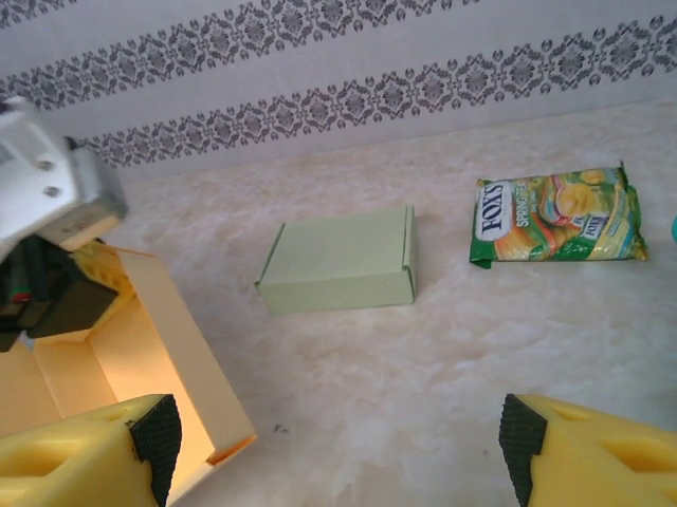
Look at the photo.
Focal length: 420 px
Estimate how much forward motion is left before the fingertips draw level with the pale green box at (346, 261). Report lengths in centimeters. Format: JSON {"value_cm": 28.7}
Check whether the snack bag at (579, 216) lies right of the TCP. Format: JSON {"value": true}
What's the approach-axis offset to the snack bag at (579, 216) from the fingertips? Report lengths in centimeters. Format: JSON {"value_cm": 28.6}
